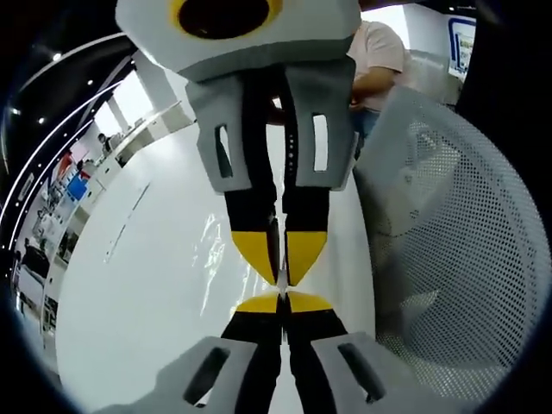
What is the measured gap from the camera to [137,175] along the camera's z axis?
23.83 inches

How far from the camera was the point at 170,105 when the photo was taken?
3.32m

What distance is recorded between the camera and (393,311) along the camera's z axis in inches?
5.70

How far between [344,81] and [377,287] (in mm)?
207

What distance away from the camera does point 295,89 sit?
0.226 feet

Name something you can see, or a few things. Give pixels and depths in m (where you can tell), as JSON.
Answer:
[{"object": "white counter", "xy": [147, 285], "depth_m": 0.240}, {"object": "clear plastic zip bag", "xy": [226, 259]}]

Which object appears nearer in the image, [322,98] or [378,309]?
[322,98]

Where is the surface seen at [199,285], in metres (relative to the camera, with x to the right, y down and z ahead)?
(-0.115, 0.109, 0.224)

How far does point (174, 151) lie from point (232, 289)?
2.064 ft

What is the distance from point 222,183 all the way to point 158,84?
4964 mm

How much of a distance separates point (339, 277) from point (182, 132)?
93.6 centimetres

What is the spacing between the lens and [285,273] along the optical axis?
121 millimetres

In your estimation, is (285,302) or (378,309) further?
(378,309)

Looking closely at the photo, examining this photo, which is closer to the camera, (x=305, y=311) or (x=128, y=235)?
(x=305, y=311)

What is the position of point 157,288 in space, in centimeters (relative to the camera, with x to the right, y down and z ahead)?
(-20.6, 13.4, 23.3)

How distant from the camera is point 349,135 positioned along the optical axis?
7.5 centimetres

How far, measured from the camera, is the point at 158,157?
646 millimetres

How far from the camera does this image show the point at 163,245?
11.55 inches
